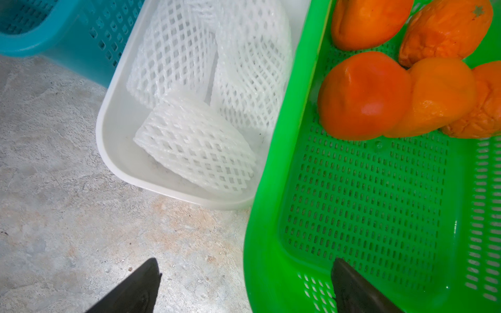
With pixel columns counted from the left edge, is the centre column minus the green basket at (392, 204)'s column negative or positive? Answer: negative
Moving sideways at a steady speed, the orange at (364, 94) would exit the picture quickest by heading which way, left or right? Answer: right
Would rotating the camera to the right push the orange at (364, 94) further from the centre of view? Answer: no
